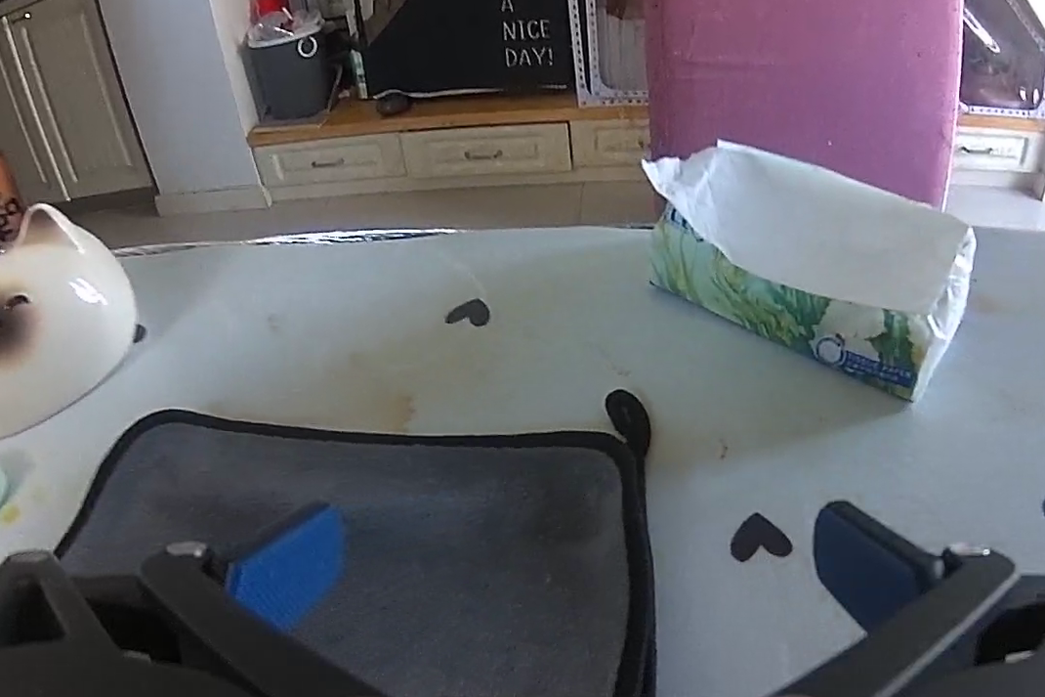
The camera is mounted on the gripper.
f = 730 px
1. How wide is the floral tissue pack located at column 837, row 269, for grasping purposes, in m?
Side to side, the width of the floral tissue pack located at column 837, row 269 is about 0.098 metres.
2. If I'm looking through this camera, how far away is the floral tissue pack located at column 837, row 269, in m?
The floral tissue pack located at column 837, row 269 is at a depth of 0.335 metres.
